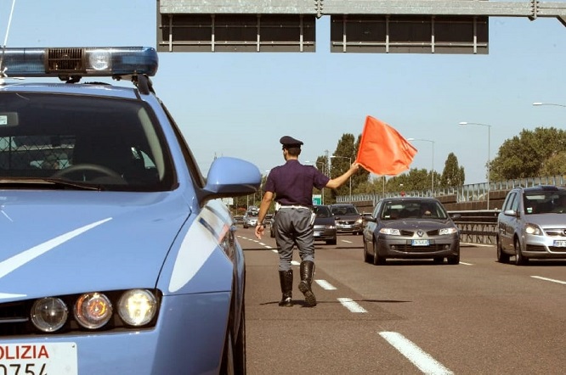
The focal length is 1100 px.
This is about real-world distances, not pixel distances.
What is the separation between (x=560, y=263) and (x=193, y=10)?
12357 millimetres

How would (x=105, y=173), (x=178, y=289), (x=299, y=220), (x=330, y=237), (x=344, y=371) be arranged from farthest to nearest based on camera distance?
(x=330, y=237)
(x=299, y=220)
(x=344, y=371)
(x=105, y=173)
(x=178, y=289)

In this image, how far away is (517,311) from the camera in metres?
11.5

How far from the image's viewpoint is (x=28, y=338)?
11.1 ft

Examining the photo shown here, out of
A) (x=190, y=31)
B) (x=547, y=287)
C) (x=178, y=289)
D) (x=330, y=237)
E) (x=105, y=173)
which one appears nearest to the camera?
(x=178, y=289)

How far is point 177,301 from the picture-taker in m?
3.54

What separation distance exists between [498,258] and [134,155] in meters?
19.5

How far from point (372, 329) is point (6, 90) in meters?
5.29

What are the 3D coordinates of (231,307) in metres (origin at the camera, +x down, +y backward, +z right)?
(0.45, -4.12, -0.19)

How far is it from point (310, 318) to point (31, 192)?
22.5 ft

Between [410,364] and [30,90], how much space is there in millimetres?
3557

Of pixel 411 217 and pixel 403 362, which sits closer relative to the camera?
pixel 403 362

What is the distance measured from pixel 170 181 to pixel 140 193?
22cm

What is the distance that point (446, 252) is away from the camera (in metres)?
22.1

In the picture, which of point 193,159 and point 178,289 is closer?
point 178,289

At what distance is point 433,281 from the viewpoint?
16.8m

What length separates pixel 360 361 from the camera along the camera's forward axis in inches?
307

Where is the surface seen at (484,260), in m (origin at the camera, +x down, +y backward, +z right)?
(1.60, -23.91, 4.39)

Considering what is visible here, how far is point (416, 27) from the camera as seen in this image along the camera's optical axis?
30078mm

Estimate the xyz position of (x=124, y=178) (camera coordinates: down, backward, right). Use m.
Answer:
(-0.04, -4.75, -0.68)

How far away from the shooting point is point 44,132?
5.11 metres

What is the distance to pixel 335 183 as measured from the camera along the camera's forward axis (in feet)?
40.2

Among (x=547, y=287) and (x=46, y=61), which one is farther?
(x=547, y=287)
